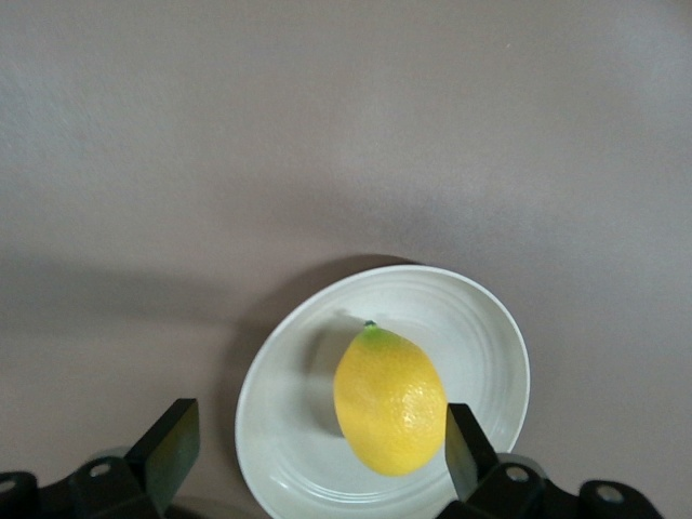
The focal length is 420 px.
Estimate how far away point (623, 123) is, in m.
0.296
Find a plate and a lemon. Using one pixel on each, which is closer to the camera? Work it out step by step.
Plate: at (301, 470), depth ≈ 27.6 cm
Lemon: at (390, 400), depth ≈ 22.2 cm
Depths: 22.2 < 27.6
Closer: lemon
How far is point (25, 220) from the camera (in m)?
0.215
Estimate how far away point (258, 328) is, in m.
0.260
